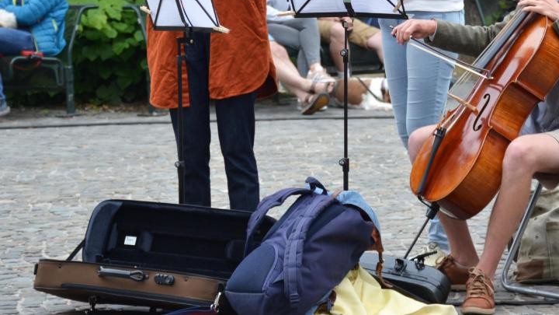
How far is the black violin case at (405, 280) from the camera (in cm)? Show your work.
Edges: (363, 253), (448, 299)
True size: about 31.8 cm
Size in pixels = sqrt((448 - 363)^2 + (299 - 253)^2) = 97 px
Focal length: about 2130 px
Distance from the camera = focal length * true size / size in pixels = 2130 * 31.8 / 97 = 698.3 cm
